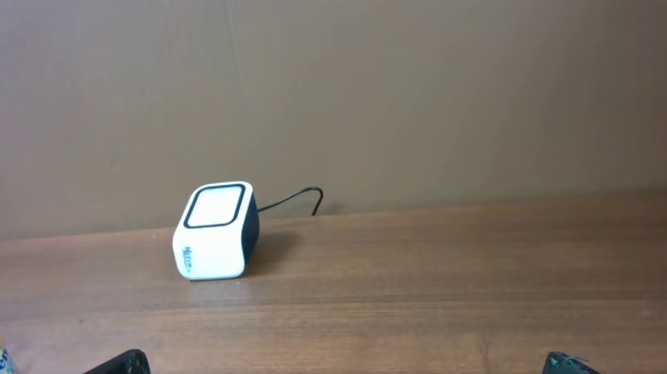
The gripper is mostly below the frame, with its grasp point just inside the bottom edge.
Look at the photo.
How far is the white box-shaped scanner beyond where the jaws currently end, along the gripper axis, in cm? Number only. 36.4
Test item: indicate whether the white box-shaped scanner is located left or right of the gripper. left
